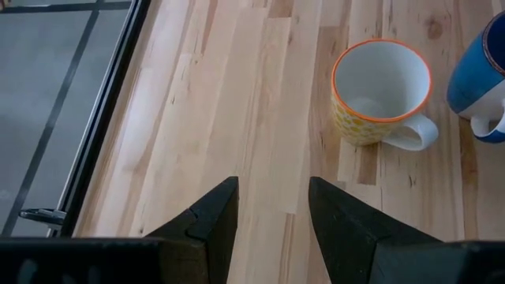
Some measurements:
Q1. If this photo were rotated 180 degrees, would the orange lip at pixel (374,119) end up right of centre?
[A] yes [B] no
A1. B

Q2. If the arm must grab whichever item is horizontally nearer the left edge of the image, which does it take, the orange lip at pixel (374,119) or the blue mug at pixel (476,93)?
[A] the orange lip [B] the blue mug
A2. A

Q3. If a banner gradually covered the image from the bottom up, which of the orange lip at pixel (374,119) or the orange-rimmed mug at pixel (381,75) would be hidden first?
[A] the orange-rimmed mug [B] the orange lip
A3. B

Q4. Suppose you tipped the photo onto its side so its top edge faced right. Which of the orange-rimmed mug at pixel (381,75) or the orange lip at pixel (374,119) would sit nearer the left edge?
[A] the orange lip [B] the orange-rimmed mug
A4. A

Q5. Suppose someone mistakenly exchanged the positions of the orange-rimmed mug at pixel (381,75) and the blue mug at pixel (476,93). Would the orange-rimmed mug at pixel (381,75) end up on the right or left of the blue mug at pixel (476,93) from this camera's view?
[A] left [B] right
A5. B

